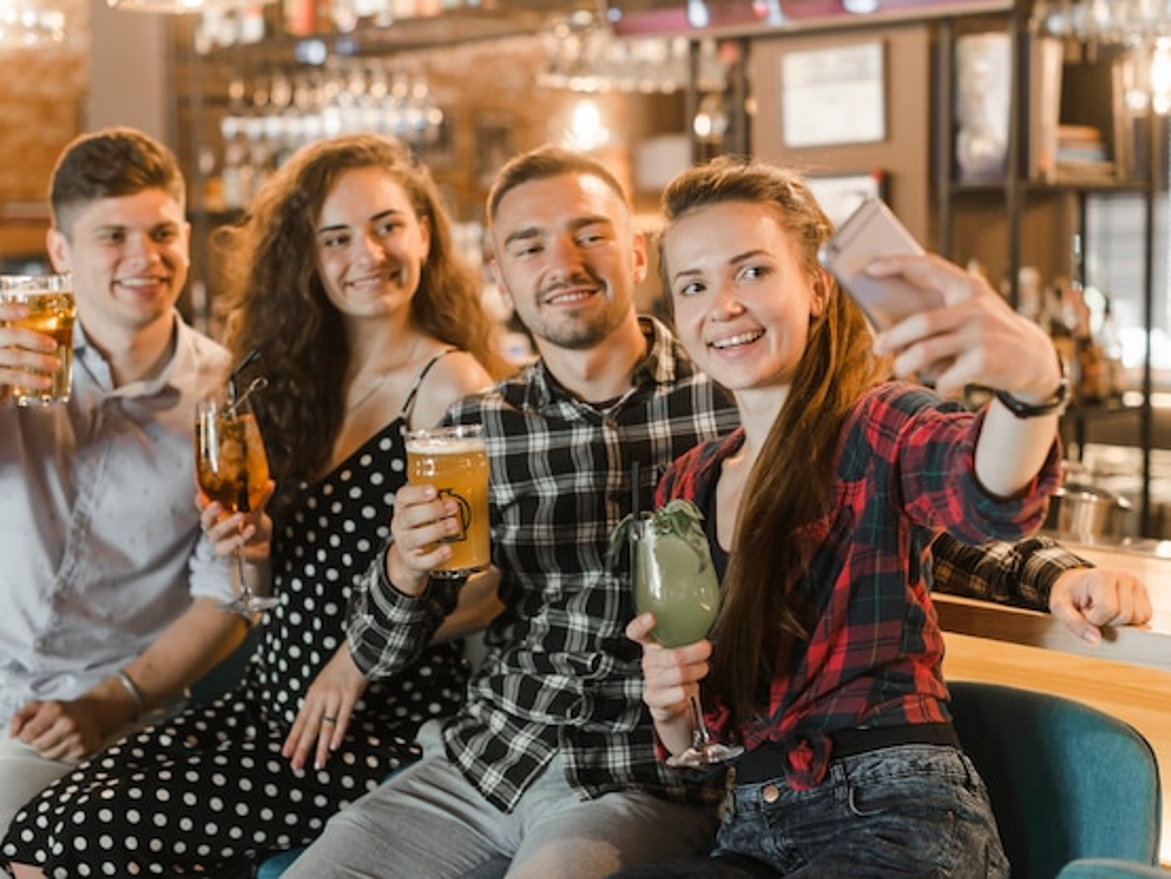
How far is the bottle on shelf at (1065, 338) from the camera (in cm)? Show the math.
Edge pixels: (1082, 295), (1074, 397)
Actual size ≈ 32.1 cm
Size in the image = sqrt((1082 - 1074)^2 + (397 - 295)^2) = 102 px
Focal length ≈ 1710 px
Depth = focal length * actual size / size in the image = 1710 * 32.1 / 102 = 538.1 cm
